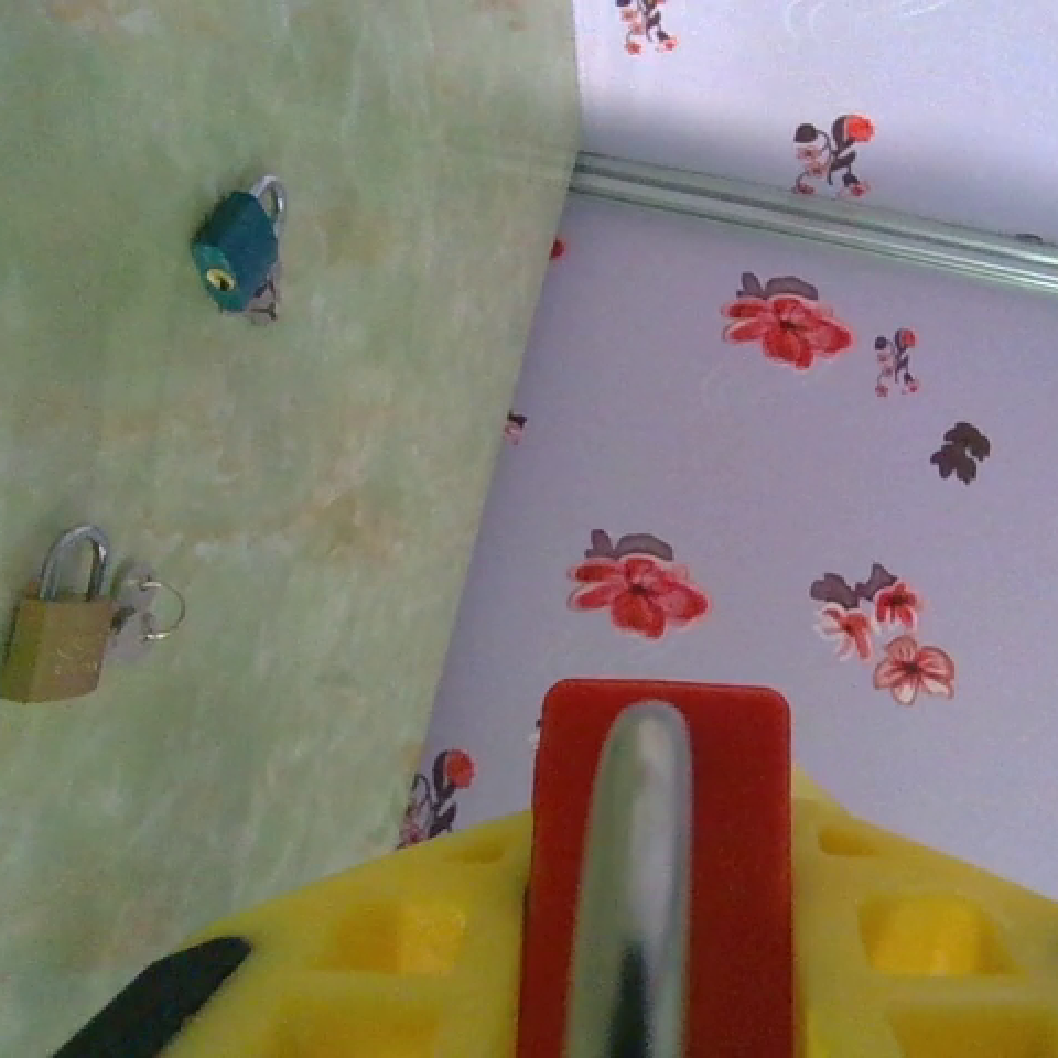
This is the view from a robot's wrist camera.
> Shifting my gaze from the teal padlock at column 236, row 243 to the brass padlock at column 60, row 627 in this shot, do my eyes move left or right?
left
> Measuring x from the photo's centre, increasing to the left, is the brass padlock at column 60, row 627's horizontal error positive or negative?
positive
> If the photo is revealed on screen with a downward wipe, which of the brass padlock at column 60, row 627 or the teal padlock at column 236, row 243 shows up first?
the teal padlock
